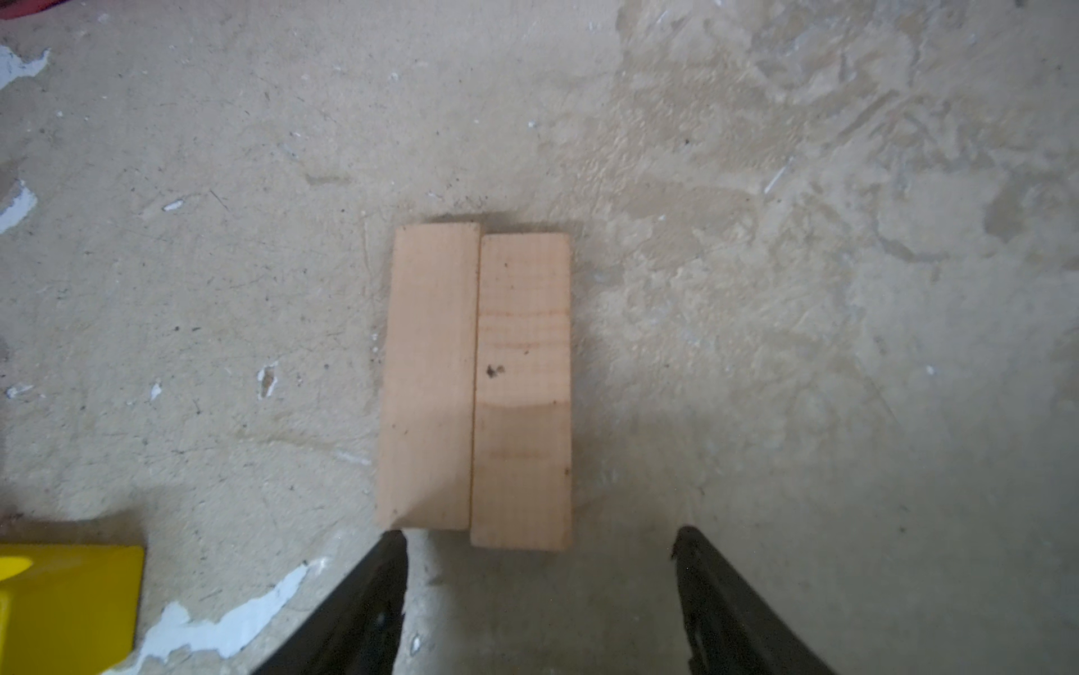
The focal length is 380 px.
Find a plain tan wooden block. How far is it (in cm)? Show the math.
Pixel: (522, 481)
Edges: (475, 392), (570, 392)
Apparent size = 570 - 475 = 95 px
True size: about 2.4 cm
Depth = focal length * true size / apparent size = 380 * 2.4 / 95 = 9.6 cm
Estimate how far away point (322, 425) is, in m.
0.12
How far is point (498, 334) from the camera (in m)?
0.10
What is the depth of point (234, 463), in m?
0.12
